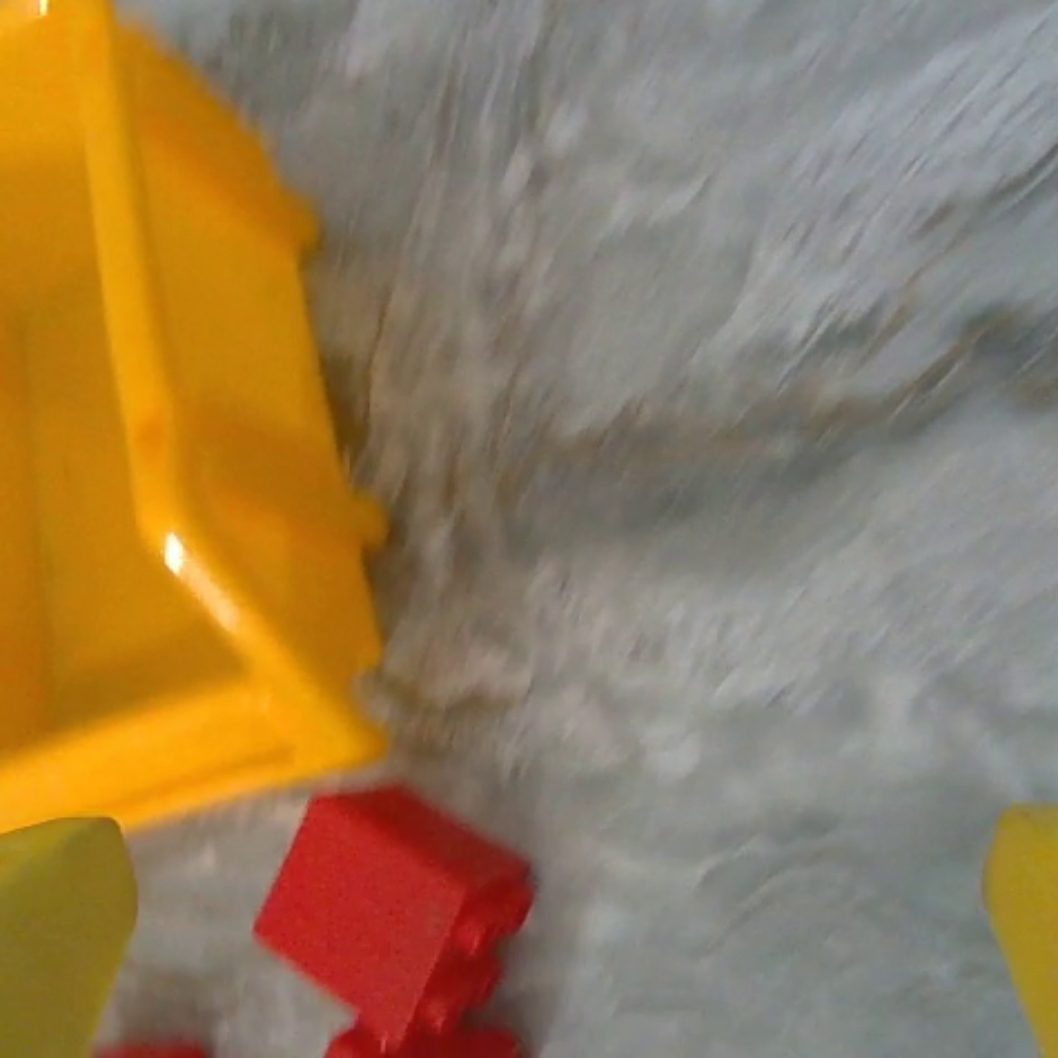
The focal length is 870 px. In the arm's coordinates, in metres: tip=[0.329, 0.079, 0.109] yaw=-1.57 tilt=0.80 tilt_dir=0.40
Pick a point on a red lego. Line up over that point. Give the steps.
Red lego: at (395, 892)
Spot straight below the gripper: (725, 814)
Error right in the image ≈ -0.057 m
Error up in the image ≈ -0.012 m
Image right, in the arm's axes = (cos(yaw), sin(yaw)) = (cos(-1.57), sin(-1.57)) = (0.001, -1.000)
Image up, in the arm's axes = (-sin(yaw), cos(yaw)) = (1.000, 0.001)
Move = error right × image right + error up × image up = -0.057 × (0.001, -1.000) + (-0.012) × (1.000, 0.001) = (-0.012, 0.057) m
Goal = tip + move = (0.329, 0.079) + (-0.012, 0.057) = (0.317, 0.136) m
Distance to move = √((-0.012)² + 0.057²) = 0.058 m
Lined up before the move (within 0.02 m)? 0.058 ≥ 0.02, so no
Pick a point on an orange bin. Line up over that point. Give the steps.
Orange bin: at (248, 502)
Spot straight below the gripper: (725, 814)
Error right in the image ≈ -0.081 m
Error up in the image ≈ 0.062 m
Image right, in the arm's axes = (cos(yaw), sin(yaw)) = (cos(-1.57), sin(-1.57)) = (0.001, -1.000)
Image up, in the arm's axes = (-sin(yaw), cos(yaw)) = (1.000, 0.001)
Move = error right × image right + error up × image up = -0.081 × (0.001, -1.000) + 0.062 × (1.000, 0.001) = (0.062, 0.081) m
Goal = tip + move = (0.329, 0.079) + (0.062, 0.081) = (0.391, 0.160) m
Distance to move = √(0.062² + 0.081²) = 0.102 m
Lined up before the move (within 0.02 m)? 0.102 ≥ 0.02, so no
